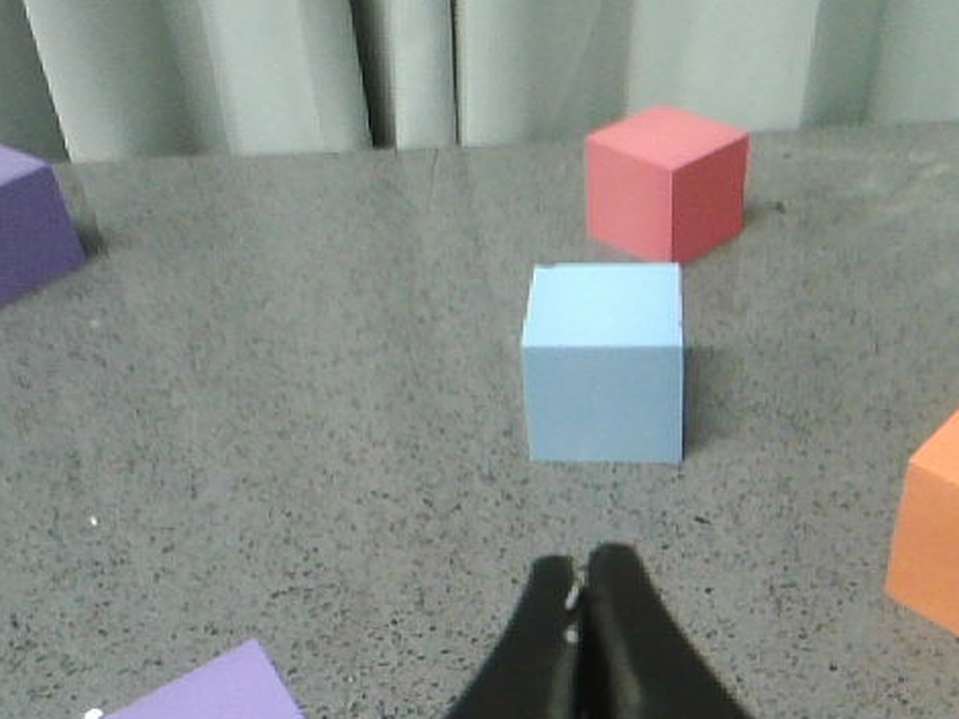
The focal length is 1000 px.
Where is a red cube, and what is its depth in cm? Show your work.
Location: (668, 168)
Endpoints: (588, 177), (744, 190)
Apparent span = sqrt((744 - 588)^2 + (190 - 177)^2) = 157 px
True span ≈ 8.4 cm
Distance from the camera = focal length * true span / apparent span = 1000 * 8.4 / 157 = 53.5 cm
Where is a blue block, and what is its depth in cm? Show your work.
Location: (605, 324)
Endpoints: (602, 265), (602, 461)
Apparent span = 461 - 265 = 196 px
True span ≈ 8.1 cm
Distance from the camera = focal length * true span / apparent span = 1000 * 8.1 / 196 = 41.3 cm
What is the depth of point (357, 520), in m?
0.383
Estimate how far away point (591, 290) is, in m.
0.405
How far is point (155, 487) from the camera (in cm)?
40.1
